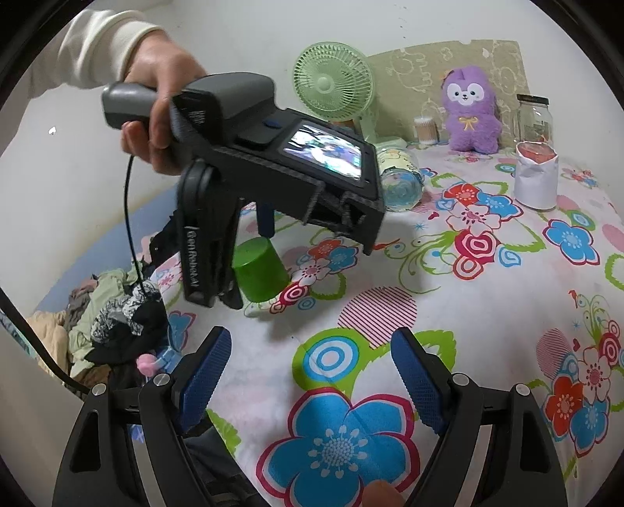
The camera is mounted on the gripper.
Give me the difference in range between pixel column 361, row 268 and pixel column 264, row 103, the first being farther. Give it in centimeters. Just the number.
9.8

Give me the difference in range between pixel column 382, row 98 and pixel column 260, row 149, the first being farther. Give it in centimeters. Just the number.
44.9

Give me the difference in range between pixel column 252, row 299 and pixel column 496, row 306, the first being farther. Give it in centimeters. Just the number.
9.7

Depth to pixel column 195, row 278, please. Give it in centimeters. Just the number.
12.0

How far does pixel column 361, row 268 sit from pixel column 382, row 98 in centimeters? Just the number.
61.6

